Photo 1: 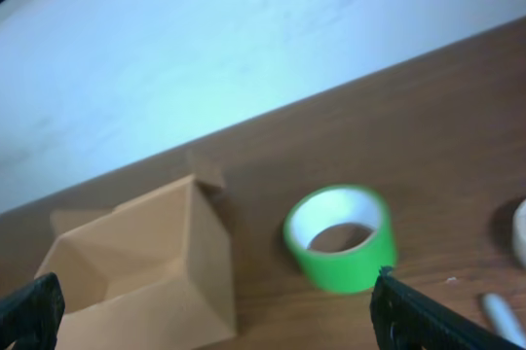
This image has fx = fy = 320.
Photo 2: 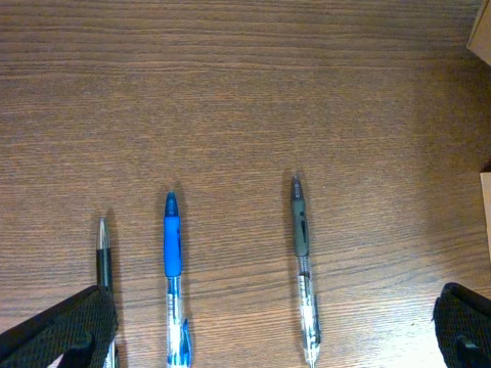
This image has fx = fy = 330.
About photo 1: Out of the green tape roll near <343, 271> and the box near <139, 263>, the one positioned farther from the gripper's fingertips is the box.
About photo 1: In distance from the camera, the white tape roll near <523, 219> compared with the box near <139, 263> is closer.
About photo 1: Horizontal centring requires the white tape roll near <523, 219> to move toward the left.
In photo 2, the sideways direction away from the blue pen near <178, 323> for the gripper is right.
